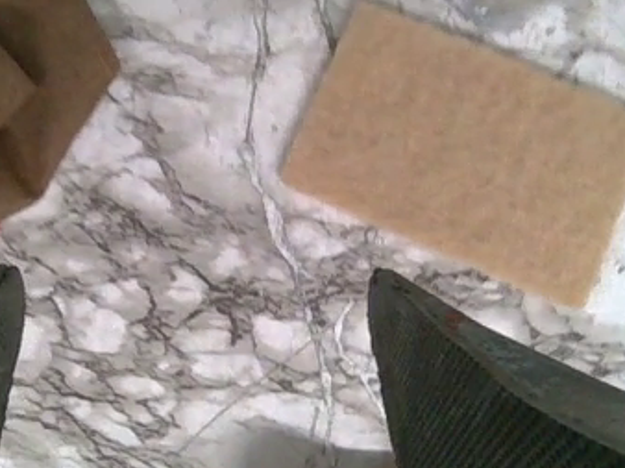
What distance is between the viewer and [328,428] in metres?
0.339

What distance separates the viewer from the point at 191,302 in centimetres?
34.1

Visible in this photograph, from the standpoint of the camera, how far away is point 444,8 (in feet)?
1.204

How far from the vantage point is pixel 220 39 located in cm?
35.6

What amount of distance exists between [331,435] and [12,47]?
0.239m

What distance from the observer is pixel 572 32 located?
0.371 metres

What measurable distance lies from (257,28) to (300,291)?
0.432 feet

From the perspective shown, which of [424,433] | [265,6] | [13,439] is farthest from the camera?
[265,6]

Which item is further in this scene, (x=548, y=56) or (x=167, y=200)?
(x=548, y=56)

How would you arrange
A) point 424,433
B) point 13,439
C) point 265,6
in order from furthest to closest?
point 265,6 → point 13,439 → point 424,433

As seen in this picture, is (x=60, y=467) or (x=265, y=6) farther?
(x=265, y=6)

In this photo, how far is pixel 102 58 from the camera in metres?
0.330

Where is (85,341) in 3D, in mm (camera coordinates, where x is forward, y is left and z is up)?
(335, 107, -51)

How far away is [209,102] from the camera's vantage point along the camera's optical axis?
352 mm

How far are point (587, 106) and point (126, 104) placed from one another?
22.0 centimetres

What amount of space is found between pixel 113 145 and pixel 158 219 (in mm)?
43

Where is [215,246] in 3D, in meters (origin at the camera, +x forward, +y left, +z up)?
(0.345, 0.047, -0.006)

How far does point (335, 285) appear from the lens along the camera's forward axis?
347mm

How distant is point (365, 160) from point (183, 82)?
9.7 centimetres

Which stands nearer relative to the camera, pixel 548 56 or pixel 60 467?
pixel 60 467

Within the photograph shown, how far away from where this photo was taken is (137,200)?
344 mm

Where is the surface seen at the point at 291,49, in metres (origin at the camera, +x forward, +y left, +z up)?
(0.358, 0.011, 0.092)

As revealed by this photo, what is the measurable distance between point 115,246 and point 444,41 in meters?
0.186
